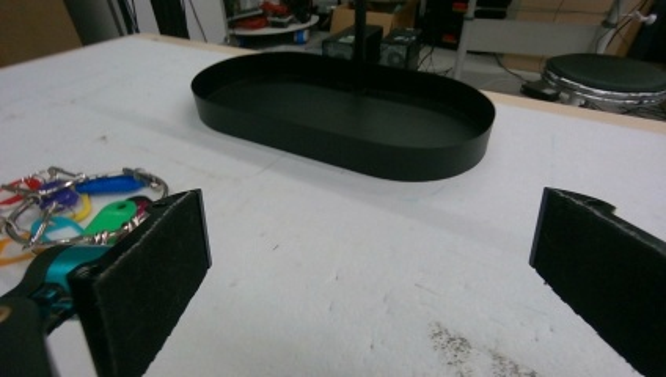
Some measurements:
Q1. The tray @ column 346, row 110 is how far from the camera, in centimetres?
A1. 35.1 cm

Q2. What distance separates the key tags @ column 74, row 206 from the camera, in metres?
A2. 0.232 m

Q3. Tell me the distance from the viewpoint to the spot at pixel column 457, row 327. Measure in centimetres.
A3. 16.6 cm

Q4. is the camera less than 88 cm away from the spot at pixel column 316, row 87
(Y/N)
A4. Y

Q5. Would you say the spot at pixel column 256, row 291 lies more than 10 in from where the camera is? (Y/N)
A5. N

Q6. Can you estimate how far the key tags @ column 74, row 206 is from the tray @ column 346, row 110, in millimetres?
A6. 243 mm

